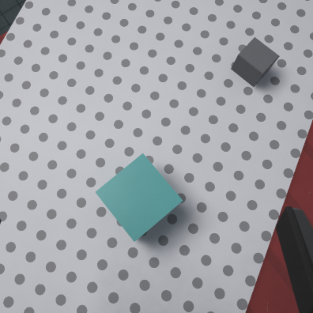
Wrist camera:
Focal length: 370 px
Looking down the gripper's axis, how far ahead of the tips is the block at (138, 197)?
5.7 centimetres along the approach axis.
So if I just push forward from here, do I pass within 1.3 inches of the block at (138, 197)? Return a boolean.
false
